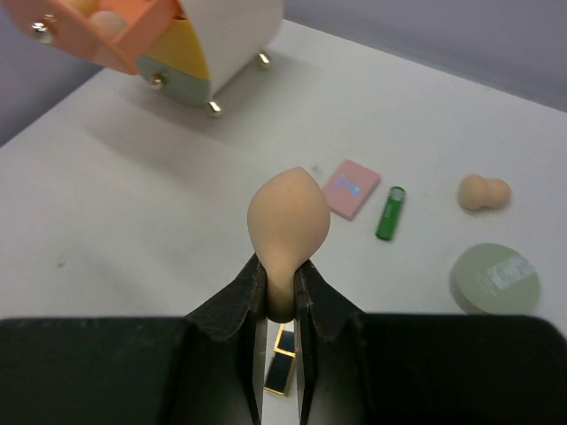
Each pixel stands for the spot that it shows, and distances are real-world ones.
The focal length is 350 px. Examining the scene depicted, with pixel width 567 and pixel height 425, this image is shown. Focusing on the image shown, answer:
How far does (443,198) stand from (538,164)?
0.421 ft

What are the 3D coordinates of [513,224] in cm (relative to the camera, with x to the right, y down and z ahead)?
(26.3, 1.5, 39.1)

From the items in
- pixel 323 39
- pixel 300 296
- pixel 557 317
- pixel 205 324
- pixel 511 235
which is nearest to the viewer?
pixel 205 324

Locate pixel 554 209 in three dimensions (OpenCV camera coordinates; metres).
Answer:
(0.311, -0.002, 0.392)

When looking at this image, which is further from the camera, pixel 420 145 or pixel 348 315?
pixel 420 145

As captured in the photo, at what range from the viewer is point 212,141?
1.704 ft

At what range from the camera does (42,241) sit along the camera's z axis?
0.470 meters

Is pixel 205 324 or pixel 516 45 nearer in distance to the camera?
pixel 205 324

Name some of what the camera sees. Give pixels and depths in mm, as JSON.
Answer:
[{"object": "table", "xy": [133, 204], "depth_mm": 480}, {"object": "peach sponge", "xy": [287, 221], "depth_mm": 120}, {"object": "pink square compact", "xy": [351, 188], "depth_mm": 436}, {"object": "green tube", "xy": [389, 214], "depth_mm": 402}, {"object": "gold-black tube", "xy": [281, 359], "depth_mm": 334}, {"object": "cream drum box", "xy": [235, 26], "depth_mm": 435}]

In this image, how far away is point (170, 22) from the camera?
1.248 ft

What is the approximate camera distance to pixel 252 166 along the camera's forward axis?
485 mm

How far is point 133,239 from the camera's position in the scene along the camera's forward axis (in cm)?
45.1

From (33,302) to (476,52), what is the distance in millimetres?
692

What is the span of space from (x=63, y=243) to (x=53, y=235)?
0.90 inches

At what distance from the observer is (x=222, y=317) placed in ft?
0.258

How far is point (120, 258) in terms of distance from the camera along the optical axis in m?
0.439

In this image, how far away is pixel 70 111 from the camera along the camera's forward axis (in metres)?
0.604

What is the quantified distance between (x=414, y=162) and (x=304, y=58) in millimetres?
271
